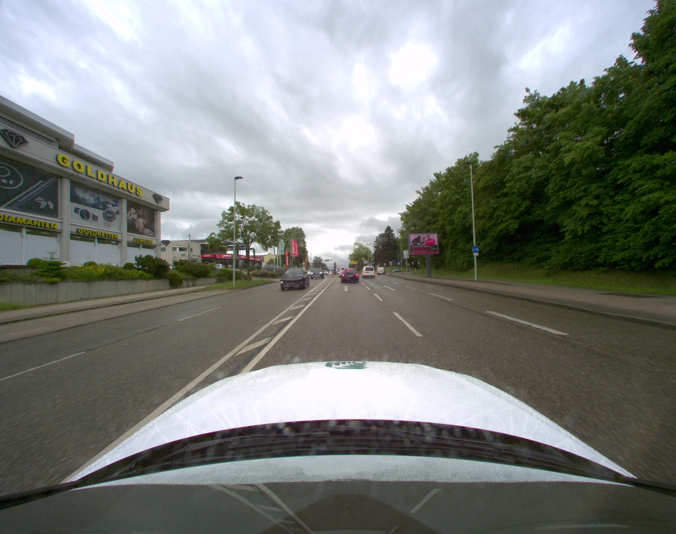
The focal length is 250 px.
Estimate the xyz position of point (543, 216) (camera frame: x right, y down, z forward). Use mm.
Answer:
(14830, -3567, 18686)

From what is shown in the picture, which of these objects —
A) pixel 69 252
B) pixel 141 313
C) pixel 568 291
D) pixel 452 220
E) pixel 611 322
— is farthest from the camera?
pixel 452 220

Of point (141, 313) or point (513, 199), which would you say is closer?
point (141, 313)

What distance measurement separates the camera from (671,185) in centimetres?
1115

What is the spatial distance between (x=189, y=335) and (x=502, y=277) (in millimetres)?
24084

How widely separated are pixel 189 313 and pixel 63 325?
3.64m

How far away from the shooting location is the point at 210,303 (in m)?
12.9

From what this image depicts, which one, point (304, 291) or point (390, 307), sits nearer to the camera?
point (390, 307)

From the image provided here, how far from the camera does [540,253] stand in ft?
65.5

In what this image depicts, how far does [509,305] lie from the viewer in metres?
9.77

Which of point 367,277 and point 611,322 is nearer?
point 611,322

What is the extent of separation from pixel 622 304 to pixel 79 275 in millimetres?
27633

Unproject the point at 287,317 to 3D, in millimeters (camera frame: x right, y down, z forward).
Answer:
(-1695, 1580, 7699)

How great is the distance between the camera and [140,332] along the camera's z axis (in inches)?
268

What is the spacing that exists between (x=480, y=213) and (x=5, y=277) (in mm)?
32420

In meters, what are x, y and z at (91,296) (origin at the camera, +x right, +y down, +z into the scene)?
(-16.19, 1.94, 16.29)

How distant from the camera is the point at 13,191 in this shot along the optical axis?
1686 cm

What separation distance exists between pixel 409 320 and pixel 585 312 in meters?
5.97

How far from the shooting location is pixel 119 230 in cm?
2503

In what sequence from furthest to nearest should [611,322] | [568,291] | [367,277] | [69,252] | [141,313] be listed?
[367,277], [69,252], [568,291], [141,313], [611,322]

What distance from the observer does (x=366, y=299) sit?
12100 millimetres

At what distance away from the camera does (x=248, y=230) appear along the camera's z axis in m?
25.0

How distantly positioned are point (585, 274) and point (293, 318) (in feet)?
64.5
